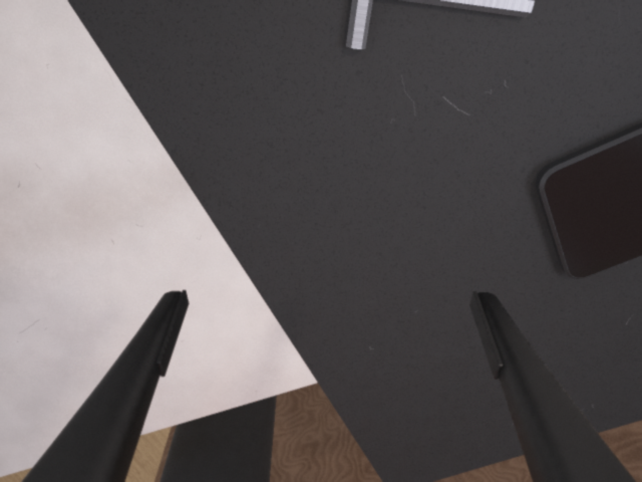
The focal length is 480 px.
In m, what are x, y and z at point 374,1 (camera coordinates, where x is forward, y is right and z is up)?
(0.215, 0.024, 0.107)

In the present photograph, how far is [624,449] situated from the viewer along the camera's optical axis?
0.529m

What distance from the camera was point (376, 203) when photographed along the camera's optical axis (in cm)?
26.4

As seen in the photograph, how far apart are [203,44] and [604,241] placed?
235 millimetres

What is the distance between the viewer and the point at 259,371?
32.4 centimetres

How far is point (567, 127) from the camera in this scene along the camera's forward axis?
0.803 feet

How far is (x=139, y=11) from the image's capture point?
0.708ft

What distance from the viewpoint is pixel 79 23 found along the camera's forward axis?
0.218 metres

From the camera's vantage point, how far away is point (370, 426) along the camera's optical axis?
0.352 m

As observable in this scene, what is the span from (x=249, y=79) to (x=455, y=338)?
203mm

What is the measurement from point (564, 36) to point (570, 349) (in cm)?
19.8

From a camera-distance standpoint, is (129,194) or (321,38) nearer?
(321,38)

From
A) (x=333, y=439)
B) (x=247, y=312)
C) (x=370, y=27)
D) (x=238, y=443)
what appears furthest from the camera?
(x=333, y=439)

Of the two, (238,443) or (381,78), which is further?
(238,443)

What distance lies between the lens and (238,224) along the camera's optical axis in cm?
26.9

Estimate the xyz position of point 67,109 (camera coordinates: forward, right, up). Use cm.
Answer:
(23.7, -12.4, 6.4)

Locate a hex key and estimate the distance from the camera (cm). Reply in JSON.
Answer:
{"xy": [491, 6], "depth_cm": 21.0}

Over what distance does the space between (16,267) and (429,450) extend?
308 millimetres
